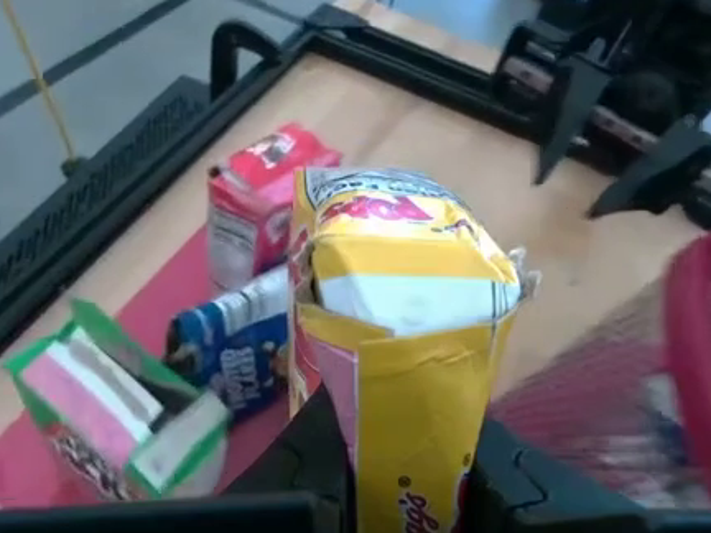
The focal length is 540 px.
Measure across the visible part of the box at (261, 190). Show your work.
Real size: about 10.1 cm
Edges: (211, 279), (298, 126)
Size in the image = sqrt((298 - 211)^2 + (279 - 126)^2) = 176 px
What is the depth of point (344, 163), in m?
0.484
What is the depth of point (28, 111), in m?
1.566
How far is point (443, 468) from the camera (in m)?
0.066
